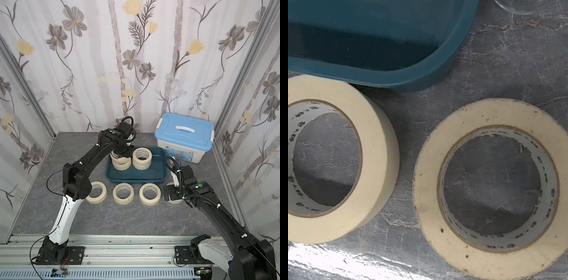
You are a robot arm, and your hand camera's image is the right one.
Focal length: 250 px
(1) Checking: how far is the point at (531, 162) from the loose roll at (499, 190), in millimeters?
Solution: 33 mm.
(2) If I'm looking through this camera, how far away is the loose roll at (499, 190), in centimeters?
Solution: 20.1 cm.
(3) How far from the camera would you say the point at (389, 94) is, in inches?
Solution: 8.7 in.
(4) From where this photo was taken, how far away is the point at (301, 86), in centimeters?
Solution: 18.9 cm.
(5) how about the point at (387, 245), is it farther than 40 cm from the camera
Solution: No.
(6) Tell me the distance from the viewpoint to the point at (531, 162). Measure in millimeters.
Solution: 199 mm.
